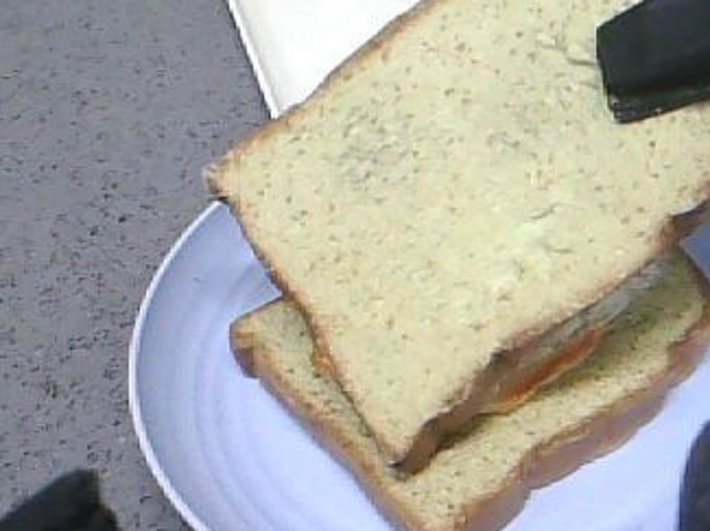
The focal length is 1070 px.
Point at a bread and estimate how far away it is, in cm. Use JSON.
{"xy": [451, 202], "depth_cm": 30.9}
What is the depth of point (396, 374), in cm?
30.4
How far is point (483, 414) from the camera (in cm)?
32.3
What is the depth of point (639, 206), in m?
0.292
